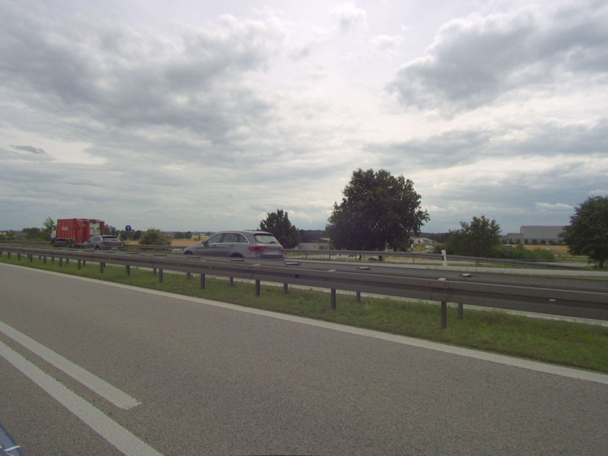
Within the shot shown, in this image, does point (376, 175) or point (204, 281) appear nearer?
point (204, 281)

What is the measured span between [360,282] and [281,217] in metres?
60.5

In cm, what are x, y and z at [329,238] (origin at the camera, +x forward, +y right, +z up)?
(4129, 270, -106)

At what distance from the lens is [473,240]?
66089mm

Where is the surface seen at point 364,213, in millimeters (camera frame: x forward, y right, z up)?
(38634, 6066, 1431)

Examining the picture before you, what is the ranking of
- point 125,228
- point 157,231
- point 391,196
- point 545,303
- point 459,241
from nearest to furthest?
point 545,303, point 391,196, point 125,228, point 459,241, point 157,231

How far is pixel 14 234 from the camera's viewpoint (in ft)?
228

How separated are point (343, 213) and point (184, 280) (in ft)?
104

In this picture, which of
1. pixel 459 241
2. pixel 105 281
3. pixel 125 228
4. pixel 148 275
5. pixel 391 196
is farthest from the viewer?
pixel 459 241

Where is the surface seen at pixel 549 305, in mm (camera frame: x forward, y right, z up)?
(4723, 2937, -905)

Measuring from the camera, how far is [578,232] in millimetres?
41582

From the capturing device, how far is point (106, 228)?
1608 inches

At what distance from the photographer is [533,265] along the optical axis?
24347mm

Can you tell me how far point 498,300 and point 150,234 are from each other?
246ft

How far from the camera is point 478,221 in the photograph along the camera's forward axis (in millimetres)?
65054

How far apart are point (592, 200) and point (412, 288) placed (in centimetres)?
4729

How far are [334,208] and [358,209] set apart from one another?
4079mm

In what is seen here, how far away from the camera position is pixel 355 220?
45.5 meters

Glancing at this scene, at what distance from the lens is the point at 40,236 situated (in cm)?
7647

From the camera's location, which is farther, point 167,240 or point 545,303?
point 167,240

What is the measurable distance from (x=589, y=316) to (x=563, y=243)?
148 feet

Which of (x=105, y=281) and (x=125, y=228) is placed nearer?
(x=105, y=281)

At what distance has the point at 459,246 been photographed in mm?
68624
